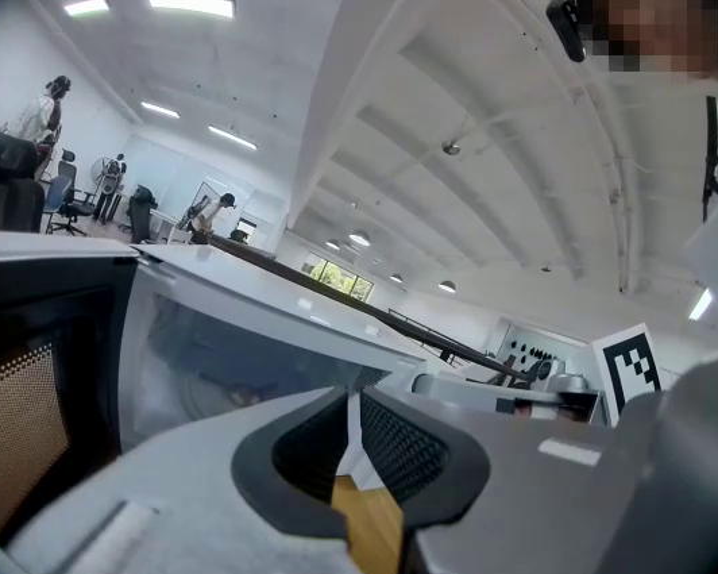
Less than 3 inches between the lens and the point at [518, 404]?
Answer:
no
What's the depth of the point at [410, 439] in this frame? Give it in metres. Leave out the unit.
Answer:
0.068
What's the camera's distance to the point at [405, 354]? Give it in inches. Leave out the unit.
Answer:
10.3
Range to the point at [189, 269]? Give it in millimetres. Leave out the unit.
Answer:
145
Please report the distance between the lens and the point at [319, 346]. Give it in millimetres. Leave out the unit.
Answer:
209
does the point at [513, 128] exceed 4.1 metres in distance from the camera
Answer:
no
